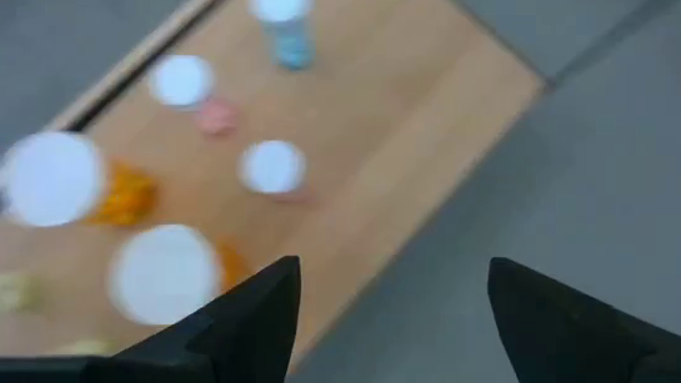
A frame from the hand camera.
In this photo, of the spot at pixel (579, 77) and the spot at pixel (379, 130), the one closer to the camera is the spot at pixel (379, 130).
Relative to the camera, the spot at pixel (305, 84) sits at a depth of 27 centimeters.
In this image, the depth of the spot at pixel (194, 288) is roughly 19 centimeters.
